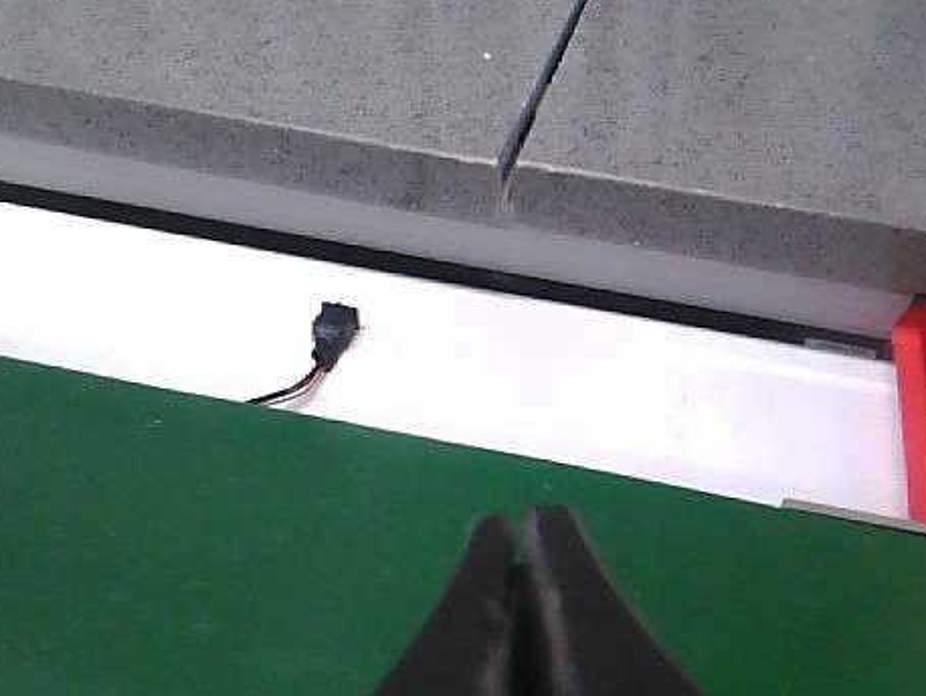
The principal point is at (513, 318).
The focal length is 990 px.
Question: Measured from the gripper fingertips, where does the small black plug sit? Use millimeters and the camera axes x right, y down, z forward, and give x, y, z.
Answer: (-97, -31, 421)

